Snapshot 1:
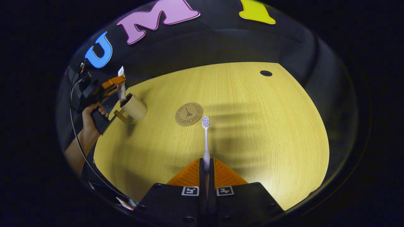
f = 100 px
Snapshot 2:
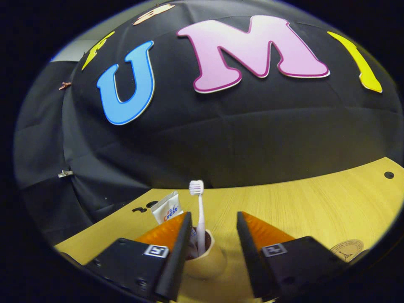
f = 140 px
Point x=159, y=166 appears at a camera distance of 472 mm.
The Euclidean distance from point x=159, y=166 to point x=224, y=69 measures 406 mm.
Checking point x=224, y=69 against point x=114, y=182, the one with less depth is point x=224, y=69.
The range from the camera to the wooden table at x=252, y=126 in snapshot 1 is 233 mm.
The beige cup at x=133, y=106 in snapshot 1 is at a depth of 313 mm.
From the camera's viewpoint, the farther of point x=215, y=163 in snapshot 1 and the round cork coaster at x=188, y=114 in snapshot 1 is the round cork coaster at x=188, y=114 in snapshot 1.
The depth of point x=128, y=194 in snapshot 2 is 576 mm.
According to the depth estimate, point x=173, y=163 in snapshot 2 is 445 mm from the camera.
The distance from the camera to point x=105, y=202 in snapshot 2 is 569 mm.
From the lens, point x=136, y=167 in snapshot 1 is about 236 mm away.
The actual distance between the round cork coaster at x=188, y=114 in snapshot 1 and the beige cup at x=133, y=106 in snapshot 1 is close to 215 mm.
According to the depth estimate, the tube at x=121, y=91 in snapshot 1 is 269 mm from the camera.
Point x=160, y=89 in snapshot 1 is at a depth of 465 mm.
